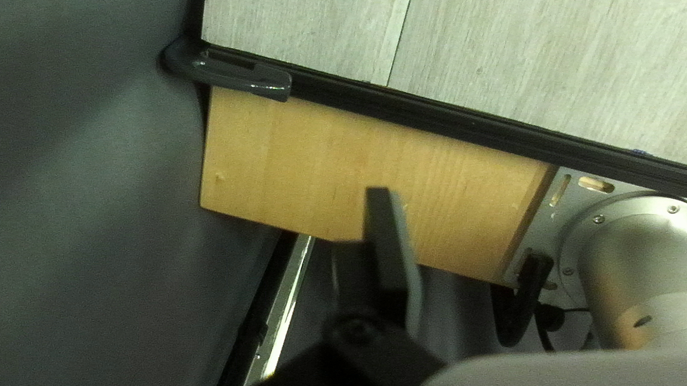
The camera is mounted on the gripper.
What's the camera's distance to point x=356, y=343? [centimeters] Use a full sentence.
Point x=356, y=343 has a depth from the camera of 10.3 cm.
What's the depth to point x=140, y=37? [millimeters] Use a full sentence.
Point x=140, y=37 has a depth from the camera of 450 mm.
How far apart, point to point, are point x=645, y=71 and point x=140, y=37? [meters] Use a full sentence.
The real-world distance between point x=645, y=71 and point x=140, y=37 is approximately 0.371 m.
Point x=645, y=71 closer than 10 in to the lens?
No
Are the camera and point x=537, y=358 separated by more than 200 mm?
No
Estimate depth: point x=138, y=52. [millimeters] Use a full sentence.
The range from the camera to point x=138, y=52 is 450 mm.
